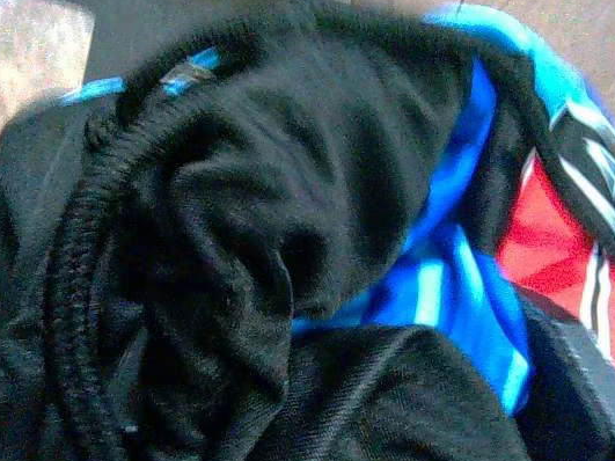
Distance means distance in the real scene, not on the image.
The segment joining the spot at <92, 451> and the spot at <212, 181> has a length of 4 cm.
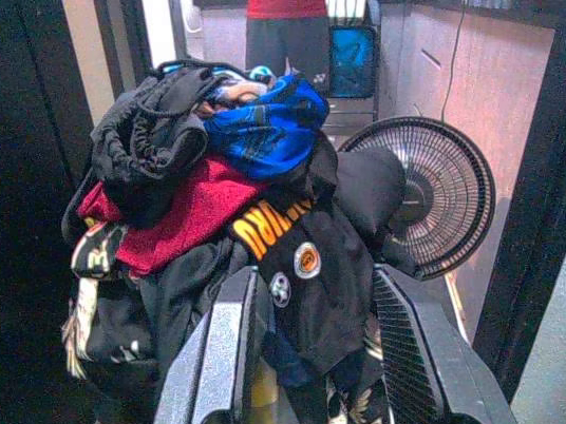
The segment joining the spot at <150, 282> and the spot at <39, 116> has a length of 39 cm.
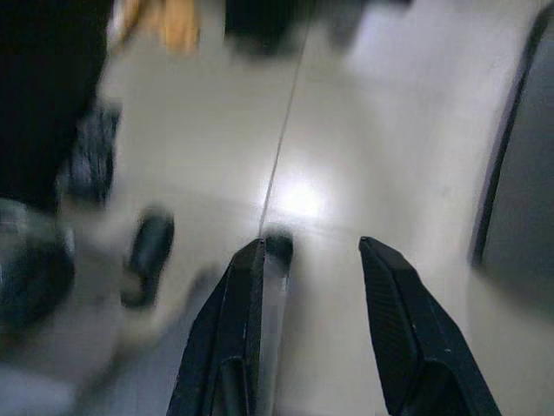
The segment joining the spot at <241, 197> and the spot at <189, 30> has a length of 34 cm.
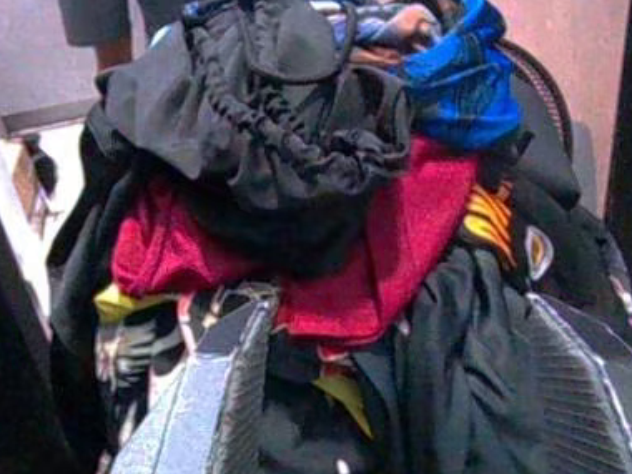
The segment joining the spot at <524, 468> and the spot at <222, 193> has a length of 22 cm.
